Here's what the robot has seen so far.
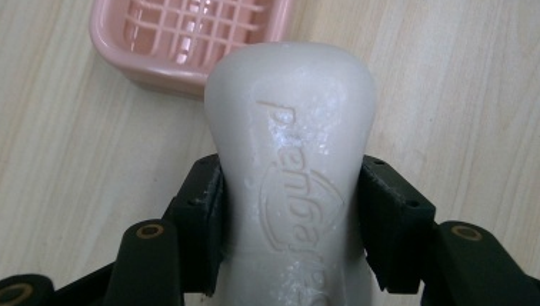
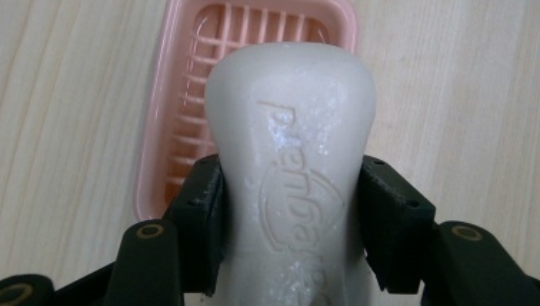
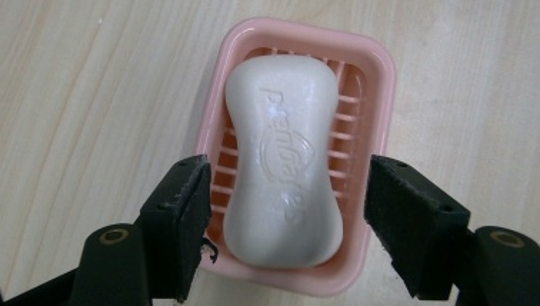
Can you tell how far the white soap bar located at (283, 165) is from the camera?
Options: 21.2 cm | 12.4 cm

12.4 cm

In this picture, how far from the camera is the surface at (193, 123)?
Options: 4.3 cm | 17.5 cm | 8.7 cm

17.5 cm

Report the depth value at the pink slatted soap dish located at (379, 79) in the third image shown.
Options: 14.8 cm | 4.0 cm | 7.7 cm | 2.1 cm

14.8 cm

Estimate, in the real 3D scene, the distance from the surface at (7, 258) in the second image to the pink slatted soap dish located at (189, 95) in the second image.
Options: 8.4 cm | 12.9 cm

12.9 cm

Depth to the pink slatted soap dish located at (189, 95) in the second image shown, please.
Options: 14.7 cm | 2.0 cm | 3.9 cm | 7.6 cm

14.7 cm

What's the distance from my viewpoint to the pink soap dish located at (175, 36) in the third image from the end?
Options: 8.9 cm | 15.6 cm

15.6 cm

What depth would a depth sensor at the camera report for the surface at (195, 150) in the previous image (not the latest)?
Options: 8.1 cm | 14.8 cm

14.8 cm

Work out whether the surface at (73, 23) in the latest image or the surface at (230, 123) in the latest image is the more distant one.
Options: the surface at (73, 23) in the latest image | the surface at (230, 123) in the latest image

the surface at (73, 23) in the latest image

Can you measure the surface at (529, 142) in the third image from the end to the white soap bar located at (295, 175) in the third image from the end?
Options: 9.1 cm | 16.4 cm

16.4 cm

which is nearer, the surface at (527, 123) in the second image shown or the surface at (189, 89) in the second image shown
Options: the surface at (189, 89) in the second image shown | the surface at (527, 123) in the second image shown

the surface at (189, 89) in the second image shown

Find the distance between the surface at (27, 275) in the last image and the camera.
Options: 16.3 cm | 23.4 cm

16.3 cm

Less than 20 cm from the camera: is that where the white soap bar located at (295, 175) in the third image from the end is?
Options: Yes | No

Yes

